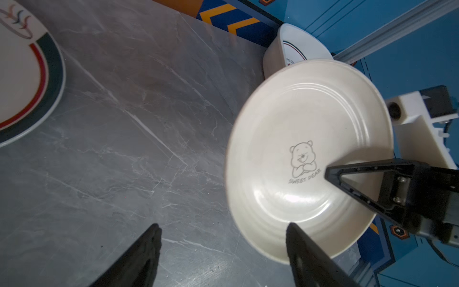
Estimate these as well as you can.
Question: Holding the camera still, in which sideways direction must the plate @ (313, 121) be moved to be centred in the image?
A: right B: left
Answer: B

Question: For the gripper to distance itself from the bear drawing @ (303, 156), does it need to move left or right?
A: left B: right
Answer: A

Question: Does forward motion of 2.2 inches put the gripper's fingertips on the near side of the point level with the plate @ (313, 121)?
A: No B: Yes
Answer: B

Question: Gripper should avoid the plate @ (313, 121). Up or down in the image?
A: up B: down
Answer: B

